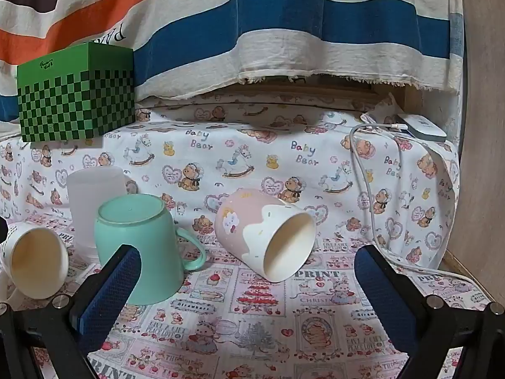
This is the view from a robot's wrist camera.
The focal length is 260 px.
The real-world width of the pink cup is close to 8 cm.
Physically, the pink cup is about 12 cm in length.
The distance of the white mug at pixel 36,244 from the teal mug at pixel 140,221 is about 13 cm.
